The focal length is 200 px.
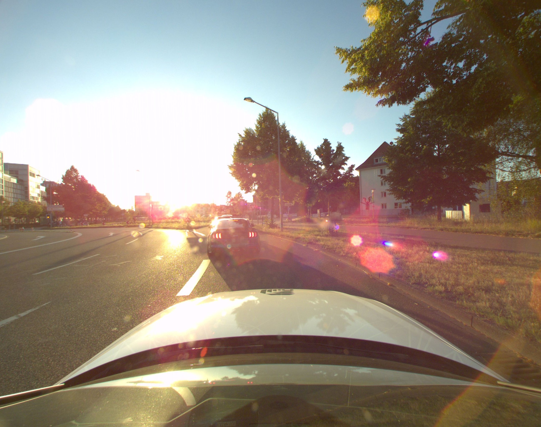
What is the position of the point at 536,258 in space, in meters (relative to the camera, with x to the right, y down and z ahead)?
(6.96, 1.21, 5.36)

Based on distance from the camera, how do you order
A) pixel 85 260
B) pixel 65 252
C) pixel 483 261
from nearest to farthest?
pixel 483 261, pixel 85 260, pixel 65 252

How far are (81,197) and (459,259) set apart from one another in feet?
228

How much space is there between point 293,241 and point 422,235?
6.82m

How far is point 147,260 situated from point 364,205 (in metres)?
50.9

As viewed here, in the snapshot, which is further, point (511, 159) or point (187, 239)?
point (511, 159)

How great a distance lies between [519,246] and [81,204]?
68.8 metres

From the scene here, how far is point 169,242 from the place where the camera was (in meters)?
11.1

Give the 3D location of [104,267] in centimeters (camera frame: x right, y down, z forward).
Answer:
(-496, 159, 592)

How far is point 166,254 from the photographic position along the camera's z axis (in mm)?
7790

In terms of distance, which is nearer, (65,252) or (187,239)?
(65,252)

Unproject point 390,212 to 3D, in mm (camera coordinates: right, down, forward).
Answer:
(26729, 157, 46713)

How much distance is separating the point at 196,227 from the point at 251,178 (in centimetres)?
1105

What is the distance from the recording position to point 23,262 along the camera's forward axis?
672 cm

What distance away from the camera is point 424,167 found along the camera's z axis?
44.4ft

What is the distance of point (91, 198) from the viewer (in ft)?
173

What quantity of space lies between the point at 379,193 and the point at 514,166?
34380 mm

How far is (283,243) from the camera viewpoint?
10.1 m

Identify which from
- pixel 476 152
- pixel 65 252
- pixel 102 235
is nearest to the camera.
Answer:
pixel 65 252

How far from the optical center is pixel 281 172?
19582 mm

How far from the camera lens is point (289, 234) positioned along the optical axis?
12864 millimetres

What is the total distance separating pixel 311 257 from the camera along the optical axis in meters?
6.92

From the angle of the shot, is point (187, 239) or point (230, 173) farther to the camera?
point (230, 173)
